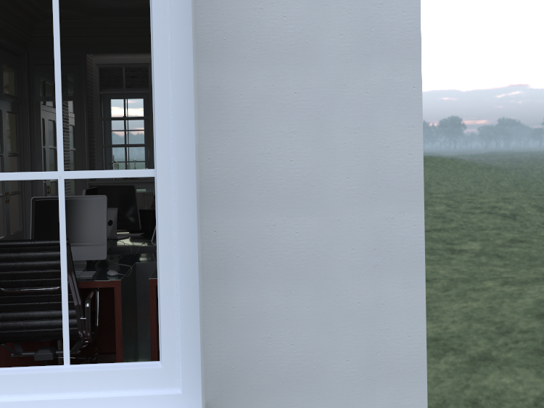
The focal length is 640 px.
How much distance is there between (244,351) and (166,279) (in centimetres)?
36

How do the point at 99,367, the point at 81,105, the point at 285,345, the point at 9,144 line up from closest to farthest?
1. the point at 99,367
2. the point at 285,345
3. the point at 9,144
4. the point at 81,105

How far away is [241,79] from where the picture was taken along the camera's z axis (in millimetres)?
1959

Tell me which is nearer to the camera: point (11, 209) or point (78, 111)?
point (11, 209)

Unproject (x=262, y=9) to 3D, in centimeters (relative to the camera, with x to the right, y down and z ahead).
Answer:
(-3, -60, 195)

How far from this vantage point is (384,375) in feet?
6.75

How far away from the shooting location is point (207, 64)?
195cm

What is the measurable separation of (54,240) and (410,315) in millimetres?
2170

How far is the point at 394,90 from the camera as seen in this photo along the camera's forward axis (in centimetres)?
200

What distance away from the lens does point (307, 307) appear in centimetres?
202

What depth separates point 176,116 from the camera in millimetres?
1819

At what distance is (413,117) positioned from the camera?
201cm

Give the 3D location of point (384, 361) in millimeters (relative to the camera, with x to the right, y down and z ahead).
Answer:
(356, 498, 2056)

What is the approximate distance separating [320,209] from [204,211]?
0.36m

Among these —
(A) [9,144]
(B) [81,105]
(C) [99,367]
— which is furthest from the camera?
(B) [81,105]

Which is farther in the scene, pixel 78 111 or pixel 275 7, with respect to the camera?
pixel 78 111

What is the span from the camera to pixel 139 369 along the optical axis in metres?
1.88

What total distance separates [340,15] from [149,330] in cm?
309

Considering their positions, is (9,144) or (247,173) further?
(9,144)

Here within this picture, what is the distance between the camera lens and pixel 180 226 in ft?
6.05

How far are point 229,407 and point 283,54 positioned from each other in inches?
43.7

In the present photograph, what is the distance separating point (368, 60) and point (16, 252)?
2390mm

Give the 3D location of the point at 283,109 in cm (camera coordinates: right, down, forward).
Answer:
(3, -29, 197)
